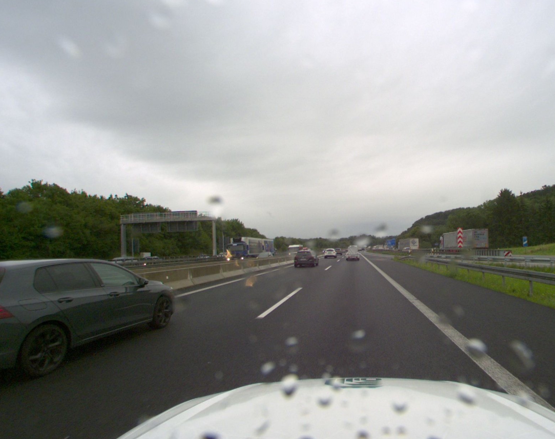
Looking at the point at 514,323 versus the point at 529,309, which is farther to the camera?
the point at 529,309

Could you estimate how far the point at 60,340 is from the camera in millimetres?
5156

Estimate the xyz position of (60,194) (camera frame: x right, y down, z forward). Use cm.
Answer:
(-3311, -351, 6384)

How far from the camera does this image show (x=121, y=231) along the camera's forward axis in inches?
3094

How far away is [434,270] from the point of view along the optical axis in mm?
20441

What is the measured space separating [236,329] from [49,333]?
289cm

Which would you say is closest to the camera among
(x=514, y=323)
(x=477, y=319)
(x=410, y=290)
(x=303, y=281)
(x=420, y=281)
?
(x=514, y=323)

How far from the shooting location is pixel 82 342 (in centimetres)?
551

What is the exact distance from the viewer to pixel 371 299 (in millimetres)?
9954

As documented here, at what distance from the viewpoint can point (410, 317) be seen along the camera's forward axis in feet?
23.0

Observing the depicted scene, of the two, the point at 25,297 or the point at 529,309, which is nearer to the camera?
the point at 25,297

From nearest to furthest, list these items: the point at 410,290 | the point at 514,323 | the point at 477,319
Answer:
the point at 514,323 → the point at 477,319 → the point at 410,290

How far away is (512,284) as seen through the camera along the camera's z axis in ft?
35.5

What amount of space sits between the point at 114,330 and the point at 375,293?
25.2 ft

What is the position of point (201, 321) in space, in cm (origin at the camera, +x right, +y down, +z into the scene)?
(-155, 220, 791)

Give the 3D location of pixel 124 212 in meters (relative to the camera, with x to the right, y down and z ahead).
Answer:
(-30.29, -1.13, 80.49)

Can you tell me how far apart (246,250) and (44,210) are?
29.6m

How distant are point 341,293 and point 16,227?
2329 inches

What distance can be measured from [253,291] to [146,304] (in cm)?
659

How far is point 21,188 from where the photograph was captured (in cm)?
6384

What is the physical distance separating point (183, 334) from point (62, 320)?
6.71ft

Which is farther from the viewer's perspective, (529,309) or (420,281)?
(420,281)

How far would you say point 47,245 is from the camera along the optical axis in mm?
56141
